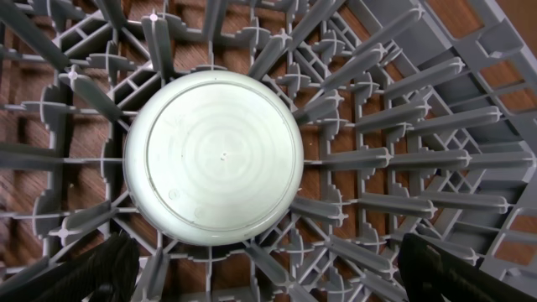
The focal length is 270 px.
<question>gripper pushed 9 centimetres where it points... still short of the bowl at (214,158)? (Y/N)</question>
<answer>N</answer>
<question>Should you shift left or right to be lined up with the bowl?</question>
<answer>left</answer>
